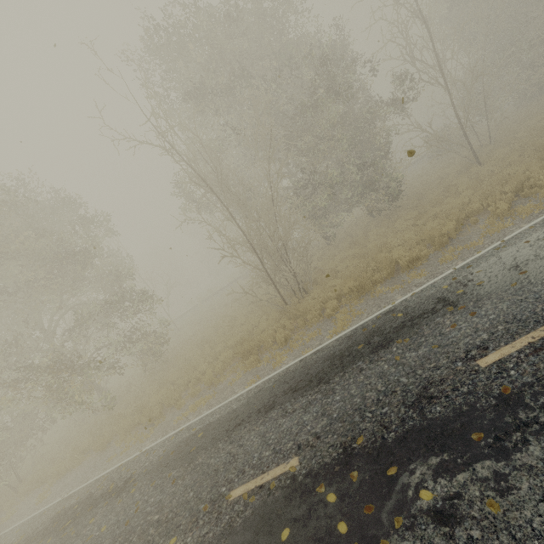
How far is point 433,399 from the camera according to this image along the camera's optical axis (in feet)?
14.3

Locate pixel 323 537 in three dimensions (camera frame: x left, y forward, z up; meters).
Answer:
(-0.67, 3.57, -3.48)

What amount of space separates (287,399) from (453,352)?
3.83 m

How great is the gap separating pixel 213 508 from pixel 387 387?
3.94m

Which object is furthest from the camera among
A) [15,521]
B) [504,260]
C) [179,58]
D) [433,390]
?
[179,58]

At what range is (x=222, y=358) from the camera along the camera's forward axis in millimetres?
12047

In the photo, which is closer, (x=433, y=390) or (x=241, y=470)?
(x=433, y=390)

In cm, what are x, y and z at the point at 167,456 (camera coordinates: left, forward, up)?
(300, 777, -528)

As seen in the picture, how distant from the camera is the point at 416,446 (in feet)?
12.7

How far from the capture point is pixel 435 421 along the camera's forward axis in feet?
13.3

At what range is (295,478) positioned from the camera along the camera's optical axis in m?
4.59

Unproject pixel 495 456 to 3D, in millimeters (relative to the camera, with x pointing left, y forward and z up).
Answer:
(-2671, 3256, -2203)

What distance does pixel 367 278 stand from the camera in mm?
10742

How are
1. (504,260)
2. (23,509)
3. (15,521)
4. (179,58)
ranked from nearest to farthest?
1. (504,260)
2. (15,521)
3. (23,509)
4. (179,58)

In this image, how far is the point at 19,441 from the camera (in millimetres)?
13578

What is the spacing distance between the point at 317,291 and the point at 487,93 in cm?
1873

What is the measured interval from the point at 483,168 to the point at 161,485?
1984 centimetres

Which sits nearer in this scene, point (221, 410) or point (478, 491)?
point (478, 491)

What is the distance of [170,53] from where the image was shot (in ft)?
49.6

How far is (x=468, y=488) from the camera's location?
124 inches

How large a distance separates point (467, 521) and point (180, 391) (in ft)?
38.6

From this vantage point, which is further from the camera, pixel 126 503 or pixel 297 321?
pixel 297 321
